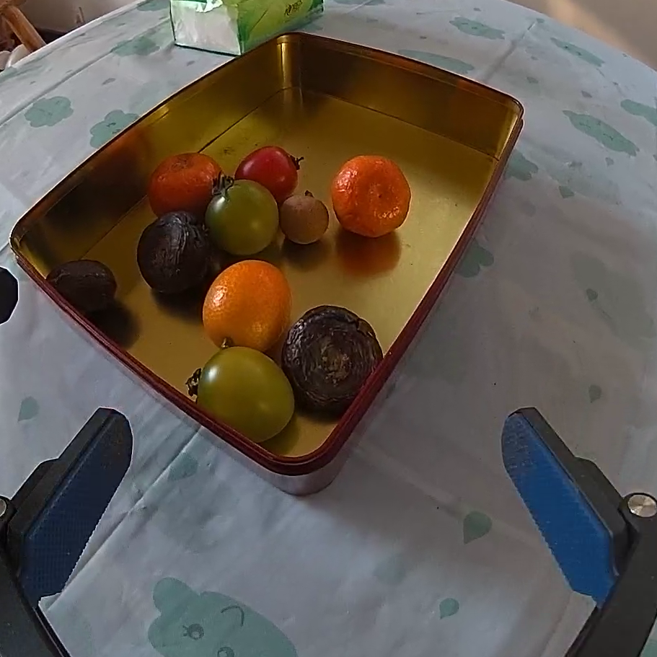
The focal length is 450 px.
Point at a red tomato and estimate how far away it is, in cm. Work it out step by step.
Location: (267, 169)
Opposite edges: (246, 156), (296, 185)
Apparent size = √((296 - 246)² + (185 - 156)²) = 58 px
Real size ≈ 3.1 cm
Depth = focal length · real size / apparent size = 450 · 3.1 / 58 = 24.1 cm
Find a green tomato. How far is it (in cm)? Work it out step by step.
Location: (246, 393)
Opposite edges: (205, 363), (290, 420)
Apparent size = √((290 - 205)² + (420 - 363)²) = 102 px
Real size ≈ 3.7 cm
Depth = focal length · real size / apparent size = 450 · 3.7 / 102 = 16.3 cm
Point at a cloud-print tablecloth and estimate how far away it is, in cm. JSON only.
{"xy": [645, 241], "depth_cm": 22.8}
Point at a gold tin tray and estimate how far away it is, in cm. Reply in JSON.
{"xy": [392, 71], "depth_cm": 26.2}
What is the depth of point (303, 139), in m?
0.278
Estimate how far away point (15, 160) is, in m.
0.288
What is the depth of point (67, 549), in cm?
6.5
